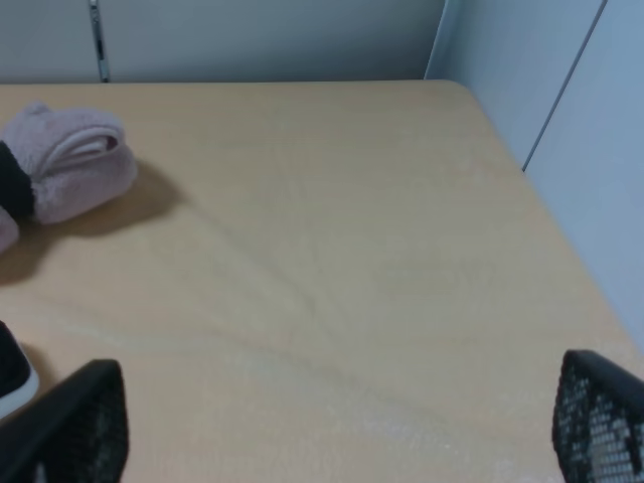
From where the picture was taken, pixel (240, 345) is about 441mm away.
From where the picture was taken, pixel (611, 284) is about 511mm away.
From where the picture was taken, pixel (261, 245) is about 509mm away.
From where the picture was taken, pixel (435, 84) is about 718mm away.
